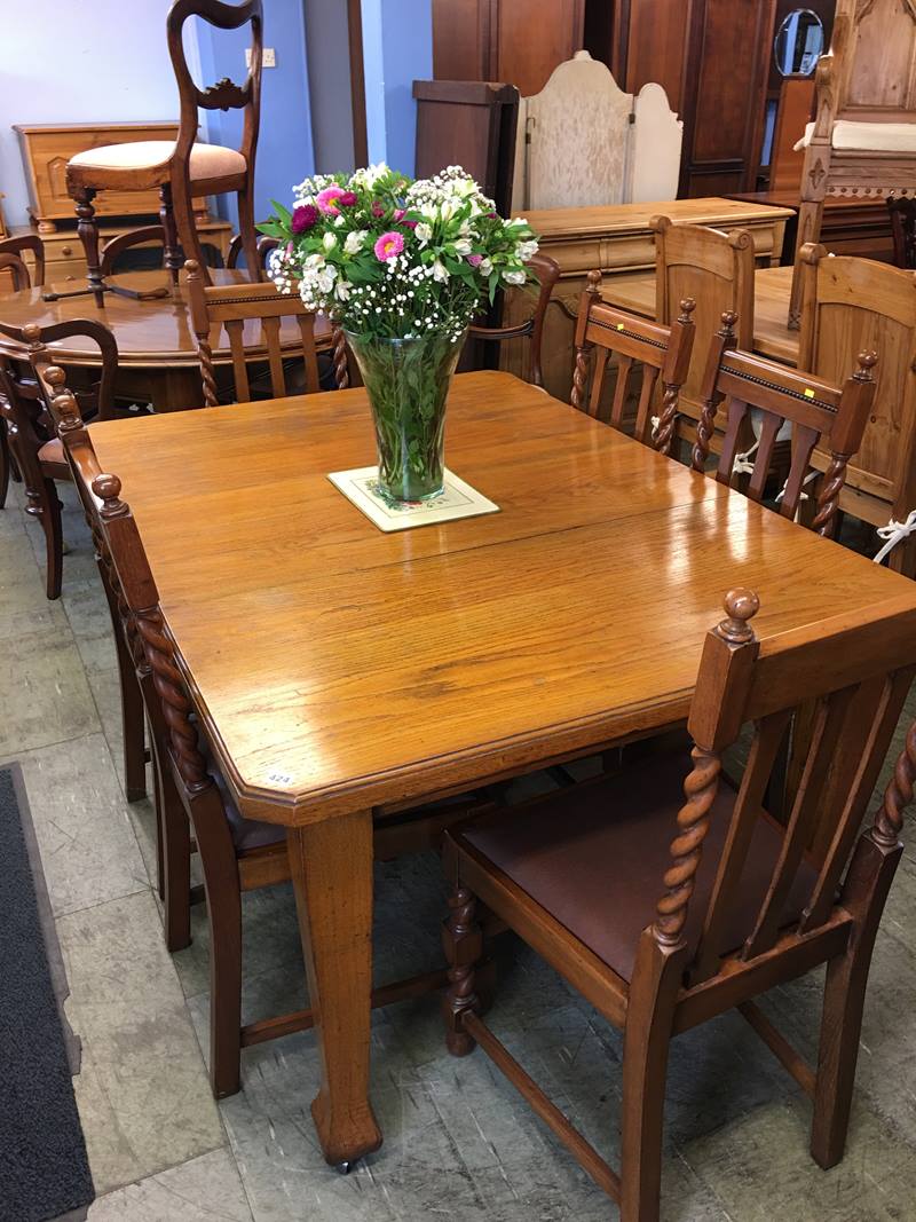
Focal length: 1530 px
the camera and the flower bouquet less than 1 m apart? no
Find the depth of the glass flower vase. Use metres. Leave out the unit. 2.44
Find the real distance, not the image one, between the grey floor tile at (133, 1045) and the chair leg at (847, 1002). Use metres. Leave out the unit. 1.14
Would you say the chair leg at (847, 1002) is behind the grey floor tile at (133, 1045), depth-wise, from the camera's view? no
